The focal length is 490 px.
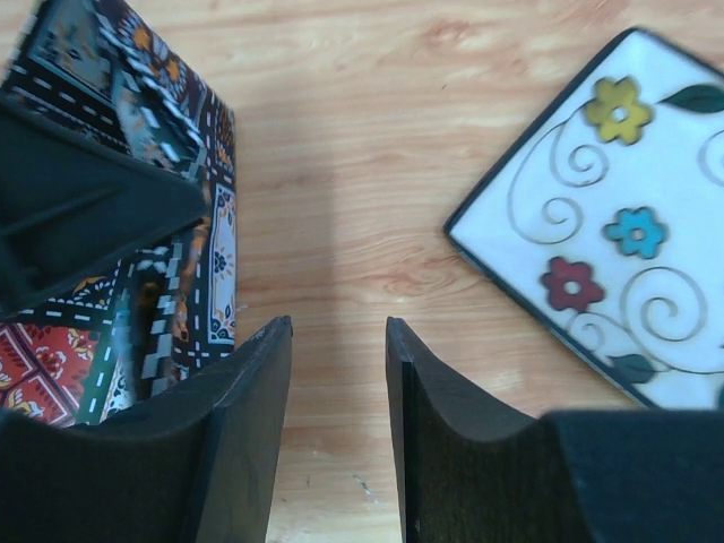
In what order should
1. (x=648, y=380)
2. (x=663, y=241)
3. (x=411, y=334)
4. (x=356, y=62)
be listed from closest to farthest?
(x=411, y=334) → (x=648, y=380) → (x=663, y=241) → (x=356, y=62)

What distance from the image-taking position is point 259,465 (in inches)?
4.12

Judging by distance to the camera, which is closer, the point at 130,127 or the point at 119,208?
the point at 119,208

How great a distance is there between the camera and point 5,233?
0.465 ft

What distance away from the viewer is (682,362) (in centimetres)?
28.6

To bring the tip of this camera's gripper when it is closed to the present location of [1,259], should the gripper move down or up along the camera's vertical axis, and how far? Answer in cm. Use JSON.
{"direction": "up", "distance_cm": 2.2}

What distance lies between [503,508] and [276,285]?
0.963ft

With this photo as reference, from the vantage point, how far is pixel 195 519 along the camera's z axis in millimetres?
65

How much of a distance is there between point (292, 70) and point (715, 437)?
38.2 cm

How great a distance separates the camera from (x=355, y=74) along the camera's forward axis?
0.364 meters

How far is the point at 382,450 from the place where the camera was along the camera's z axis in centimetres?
29.7

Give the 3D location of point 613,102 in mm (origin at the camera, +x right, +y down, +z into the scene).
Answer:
(171, -115, 330)

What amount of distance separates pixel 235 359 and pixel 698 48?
1.324ft

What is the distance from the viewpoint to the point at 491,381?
30.3 centimetres

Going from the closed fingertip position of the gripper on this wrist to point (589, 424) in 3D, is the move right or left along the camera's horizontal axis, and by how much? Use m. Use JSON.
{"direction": "right", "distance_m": 0.023}

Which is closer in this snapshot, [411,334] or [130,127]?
[411,334]

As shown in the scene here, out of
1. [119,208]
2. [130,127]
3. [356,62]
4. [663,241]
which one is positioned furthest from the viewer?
[356,62]

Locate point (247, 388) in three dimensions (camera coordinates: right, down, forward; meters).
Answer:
(-0.022, 0.022, 0.092)

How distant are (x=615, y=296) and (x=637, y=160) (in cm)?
9.5

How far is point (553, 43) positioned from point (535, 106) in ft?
0.182

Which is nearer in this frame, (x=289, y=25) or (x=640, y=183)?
(x=640, y=183)

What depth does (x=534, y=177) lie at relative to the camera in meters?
0.320

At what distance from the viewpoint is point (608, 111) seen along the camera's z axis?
32.8 cm

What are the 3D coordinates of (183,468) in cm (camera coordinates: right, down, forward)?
(-2.2, 2.4, 6.0)

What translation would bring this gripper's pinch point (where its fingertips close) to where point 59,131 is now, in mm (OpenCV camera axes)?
(-93, -65, 10)

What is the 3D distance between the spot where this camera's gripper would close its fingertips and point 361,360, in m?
0.167

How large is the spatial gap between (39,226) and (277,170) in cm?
20.7
